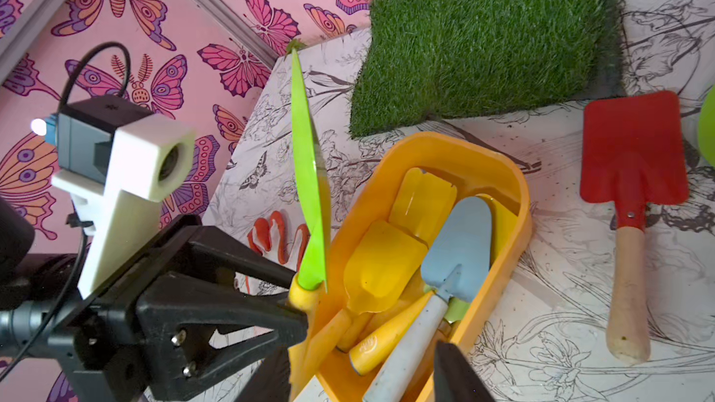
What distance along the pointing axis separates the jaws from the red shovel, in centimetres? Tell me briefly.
Close to 18.7 cm.
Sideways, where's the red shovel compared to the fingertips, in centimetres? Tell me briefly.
Probably 22.1 cm right.
